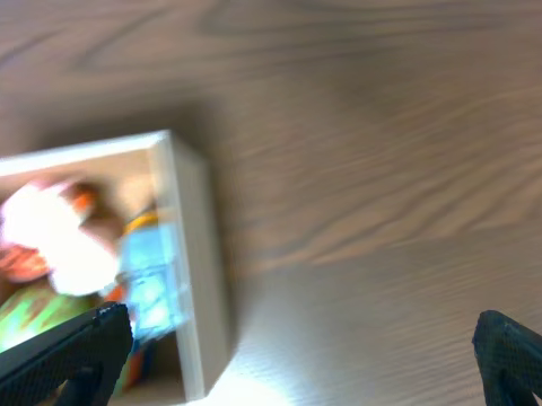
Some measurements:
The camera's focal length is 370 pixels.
the green ball lateral side ... left
estimated depth of the green ball ... 0.294 m
